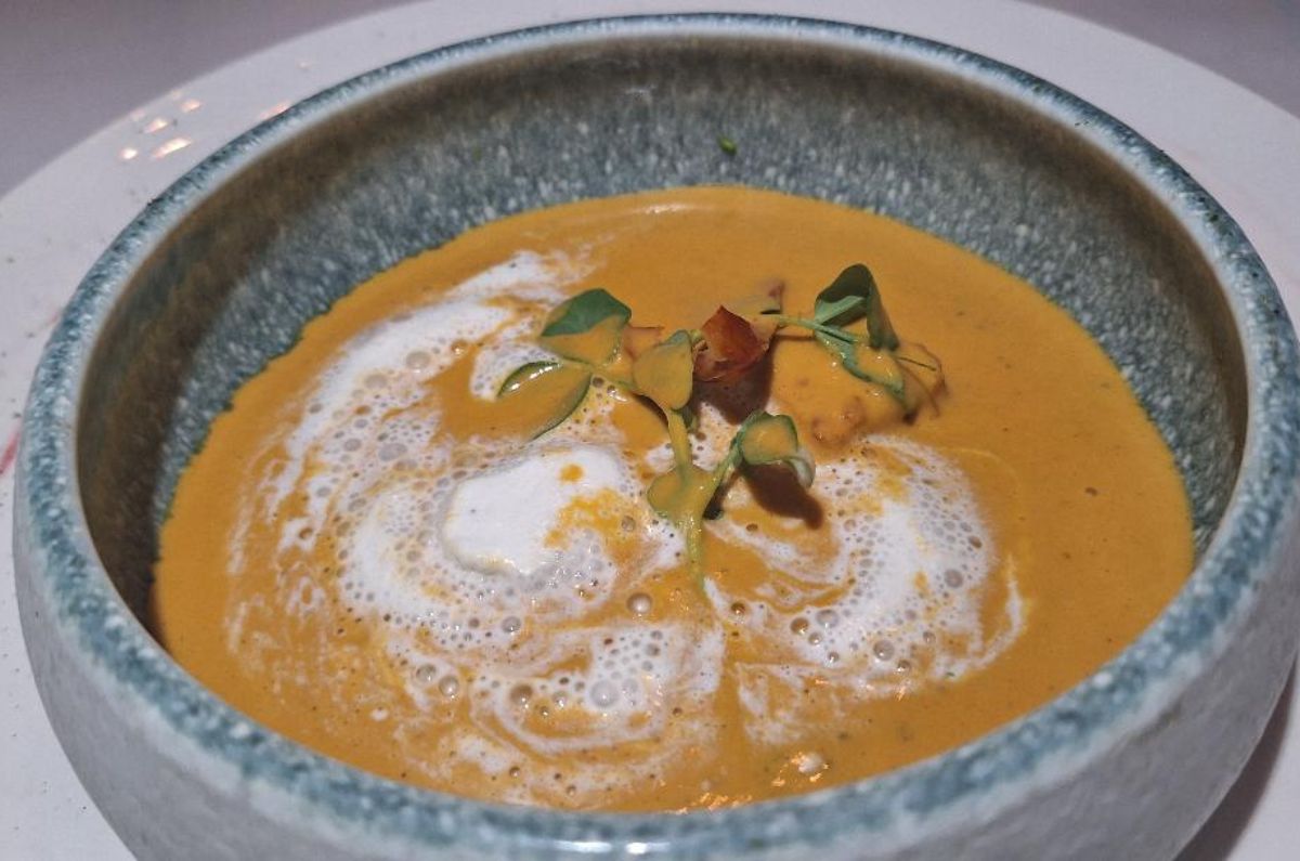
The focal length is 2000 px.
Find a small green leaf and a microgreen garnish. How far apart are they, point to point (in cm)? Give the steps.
Small green leaf: at (548, 390), depth ~ 23.9 cm
Microgreen garnish: at (716, 361), depth ~ 22.3 cm
Difference across the image ~ 2.0 cm
Depth difference = 23.9 - 22.3 = 1.6 cm
Straight-line distance = sqrt(difference across the image**2 + depth difference**2) = sqrt(2.0**2 + 1.6**2) = 2.6 cm
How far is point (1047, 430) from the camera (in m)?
0.233
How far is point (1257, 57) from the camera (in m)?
0.327
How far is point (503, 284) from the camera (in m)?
0.260
